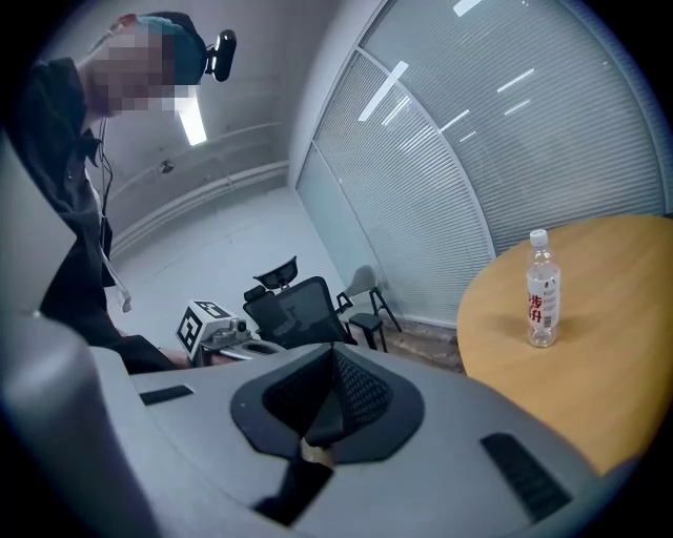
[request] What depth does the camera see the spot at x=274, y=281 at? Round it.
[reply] ~1.1m
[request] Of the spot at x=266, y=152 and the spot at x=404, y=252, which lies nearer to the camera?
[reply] the spot at x=404, y=252
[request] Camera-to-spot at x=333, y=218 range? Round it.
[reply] ~2.1m
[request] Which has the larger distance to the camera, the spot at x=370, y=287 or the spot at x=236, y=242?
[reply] the spot at x=236, y=242
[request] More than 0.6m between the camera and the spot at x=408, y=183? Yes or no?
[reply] yes
